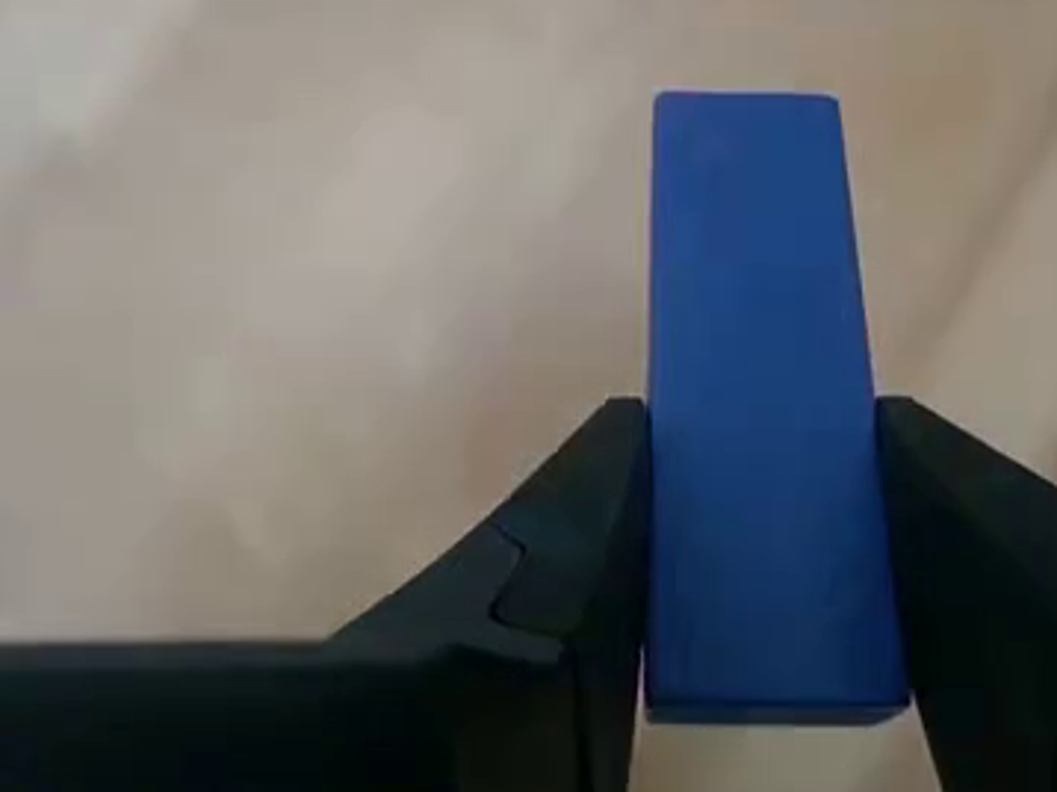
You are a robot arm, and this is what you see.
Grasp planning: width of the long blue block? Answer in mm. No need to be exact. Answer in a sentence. The true width of the long blue block is 24 millimetres.
